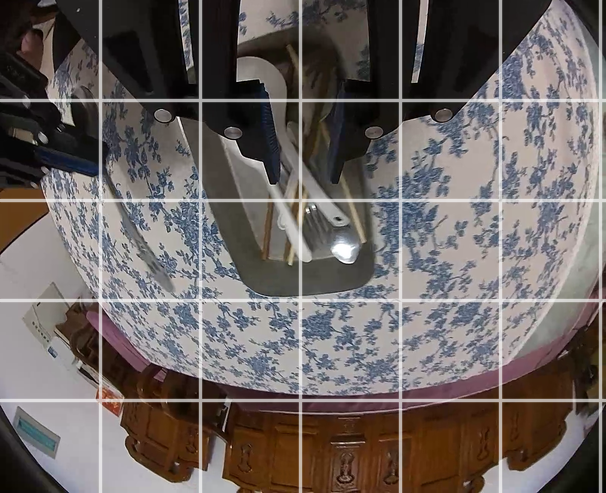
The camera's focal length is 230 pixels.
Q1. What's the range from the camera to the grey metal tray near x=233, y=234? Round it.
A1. 21 cm

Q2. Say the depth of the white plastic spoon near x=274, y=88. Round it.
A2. 14 cm

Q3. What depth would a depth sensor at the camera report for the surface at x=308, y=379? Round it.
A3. 41 cm

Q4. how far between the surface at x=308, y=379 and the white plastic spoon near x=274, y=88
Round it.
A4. 49 cm

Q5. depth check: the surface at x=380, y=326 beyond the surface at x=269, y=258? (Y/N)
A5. Y

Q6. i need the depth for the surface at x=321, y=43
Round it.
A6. 14 cm

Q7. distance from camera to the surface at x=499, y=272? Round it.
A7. 23 cm

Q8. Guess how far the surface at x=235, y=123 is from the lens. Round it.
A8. 7 cm

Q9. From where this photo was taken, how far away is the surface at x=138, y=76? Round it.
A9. 4 cm

